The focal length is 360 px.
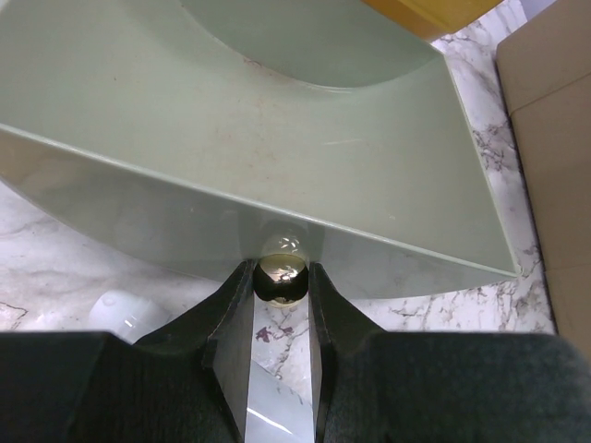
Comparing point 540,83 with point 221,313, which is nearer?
point 221,313

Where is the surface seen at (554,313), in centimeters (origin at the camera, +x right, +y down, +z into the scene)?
(28.4, 9.7, 39.7)

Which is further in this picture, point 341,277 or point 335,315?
point 341,277

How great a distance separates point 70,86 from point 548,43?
493 mm

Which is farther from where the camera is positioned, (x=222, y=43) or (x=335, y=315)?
(x=222, y=43)

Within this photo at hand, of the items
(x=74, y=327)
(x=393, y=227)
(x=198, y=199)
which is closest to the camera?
(x=198, y=199)

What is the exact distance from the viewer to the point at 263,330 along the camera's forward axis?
21.6 centimetres

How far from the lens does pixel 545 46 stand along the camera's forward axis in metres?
0.421

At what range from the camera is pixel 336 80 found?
268 millimetres

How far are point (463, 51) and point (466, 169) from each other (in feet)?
1.075

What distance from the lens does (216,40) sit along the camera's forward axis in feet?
0.781

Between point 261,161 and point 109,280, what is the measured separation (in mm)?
110

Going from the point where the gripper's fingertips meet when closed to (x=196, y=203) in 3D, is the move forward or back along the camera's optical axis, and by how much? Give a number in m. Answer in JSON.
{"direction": "back", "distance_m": 0.035}

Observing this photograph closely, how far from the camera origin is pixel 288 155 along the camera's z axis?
0.239 m

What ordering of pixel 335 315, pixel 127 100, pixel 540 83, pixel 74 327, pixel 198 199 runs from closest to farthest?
pixel 335 315 < pixel 198 199 < pixel 74 327 < pixel 127 100 < pixel 540 83

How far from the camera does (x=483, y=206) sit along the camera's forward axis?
0.187 meters

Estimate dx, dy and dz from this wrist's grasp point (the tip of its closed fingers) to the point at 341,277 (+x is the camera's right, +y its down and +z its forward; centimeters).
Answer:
(2.7, 0.5, 2.0)

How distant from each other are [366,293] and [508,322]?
244mm

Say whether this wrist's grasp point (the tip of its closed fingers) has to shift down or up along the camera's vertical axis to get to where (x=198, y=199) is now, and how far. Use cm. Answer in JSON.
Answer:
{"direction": "up", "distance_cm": 2.7}

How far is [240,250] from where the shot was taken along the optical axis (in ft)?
0.478

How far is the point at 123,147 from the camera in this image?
7.28 inches

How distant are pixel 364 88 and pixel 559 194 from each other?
282 millimetres

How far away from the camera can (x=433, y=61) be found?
0.246m

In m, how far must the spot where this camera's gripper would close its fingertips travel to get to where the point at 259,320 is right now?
0.079

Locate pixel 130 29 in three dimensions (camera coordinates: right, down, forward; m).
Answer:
(-0.095, -0.111, 0.202)

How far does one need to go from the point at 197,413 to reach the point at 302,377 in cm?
17.1

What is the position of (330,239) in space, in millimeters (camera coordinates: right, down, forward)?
(11, 5, 131)
